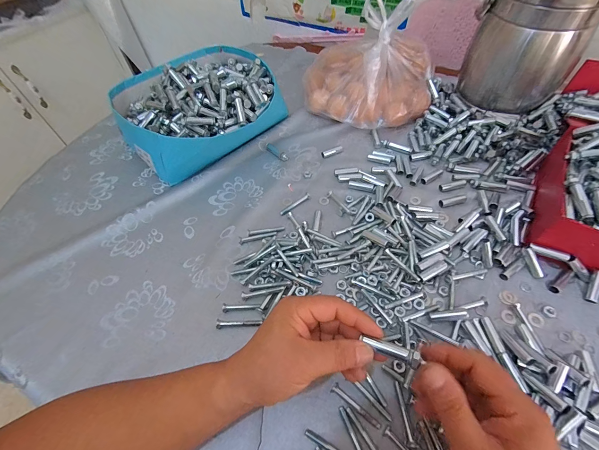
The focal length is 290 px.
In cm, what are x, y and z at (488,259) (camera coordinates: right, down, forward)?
(24.3, 4.4, 37.4)

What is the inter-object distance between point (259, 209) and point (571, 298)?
1.380 ft

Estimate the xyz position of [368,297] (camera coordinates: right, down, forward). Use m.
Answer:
(0.085, 0.088, 0.356)

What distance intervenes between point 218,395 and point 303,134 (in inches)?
17.89

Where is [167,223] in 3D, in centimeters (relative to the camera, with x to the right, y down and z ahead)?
(-20.7, -0.3, 44.5)

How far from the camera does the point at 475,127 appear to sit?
0.49 m

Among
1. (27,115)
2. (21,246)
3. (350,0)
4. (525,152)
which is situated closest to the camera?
(21,246)

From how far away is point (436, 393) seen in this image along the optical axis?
0.690 ft

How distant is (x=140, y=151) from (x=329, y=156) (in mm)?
324

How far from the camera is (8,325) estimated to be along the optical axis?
35.9cm

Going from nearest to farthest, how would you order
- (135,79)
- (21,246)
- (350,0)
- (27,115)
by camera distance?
1. (21,246)
2. (135,79)
3. (350,0)
4. (27,115)

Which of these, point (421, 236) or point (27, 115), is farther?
point (27, 115)

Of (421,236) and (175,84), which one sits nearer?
(421,236)

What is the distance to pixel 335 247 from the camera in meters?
0.40

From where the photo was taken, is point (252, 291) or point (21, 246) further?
point (21, 246)

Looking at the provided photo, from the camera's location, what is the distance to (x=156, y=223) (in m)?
0.45

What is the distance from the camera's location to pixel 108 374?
0.32 m

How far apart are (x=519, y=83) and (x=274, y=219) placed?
474 mm

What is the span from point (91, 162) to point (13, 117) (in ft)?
2.36

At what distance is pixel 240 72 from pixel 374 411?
0.55 meters

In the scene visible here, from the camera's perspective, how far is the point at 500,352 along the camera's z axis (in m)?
0.32

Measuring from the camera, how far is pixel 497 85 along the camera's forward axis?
503mm

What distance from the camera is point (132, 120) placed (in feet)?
1.55
